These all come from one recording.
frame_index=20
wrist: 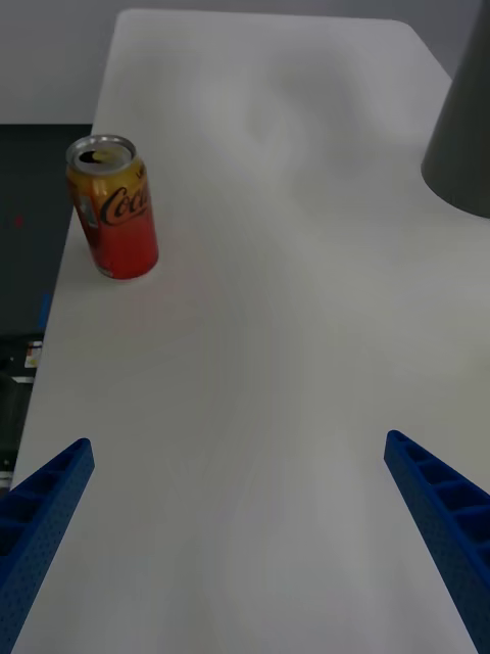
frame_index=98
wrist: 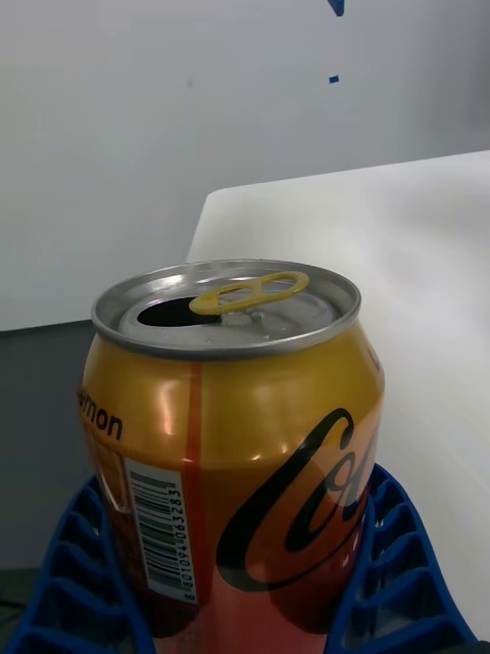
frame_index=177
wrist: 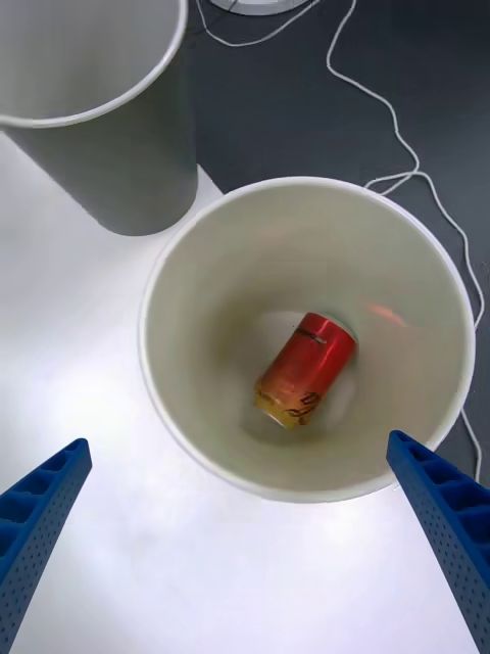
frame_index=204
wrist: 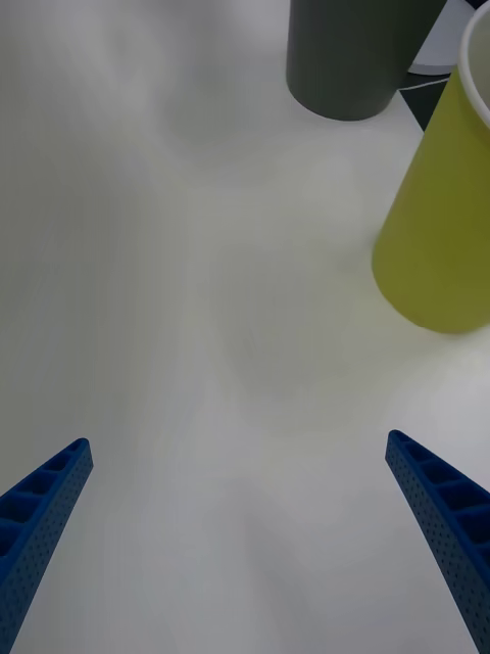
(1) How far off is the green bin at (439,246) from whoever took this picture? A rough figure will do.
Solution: around 334 mm
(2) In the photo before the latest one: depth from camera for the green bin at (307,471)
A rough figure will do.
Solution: around 282 mm
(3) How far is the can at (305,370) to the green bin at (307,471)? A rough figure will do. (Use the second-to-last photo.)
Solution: around 141 mm
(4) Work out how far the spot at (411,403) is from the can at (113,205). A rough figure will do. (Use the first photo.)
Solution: around 299 mm
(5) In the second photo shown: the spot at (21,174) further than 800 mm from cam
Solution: yes
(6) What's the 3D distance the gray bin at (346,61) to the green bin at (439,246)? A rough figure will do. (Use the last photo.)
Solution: around 285 mm
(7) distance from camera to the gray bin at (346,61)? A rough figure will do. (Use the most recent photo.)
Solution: around 469 mm
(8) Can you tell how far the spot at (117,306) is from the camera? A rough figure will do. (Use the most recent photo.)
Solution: around 416 mm
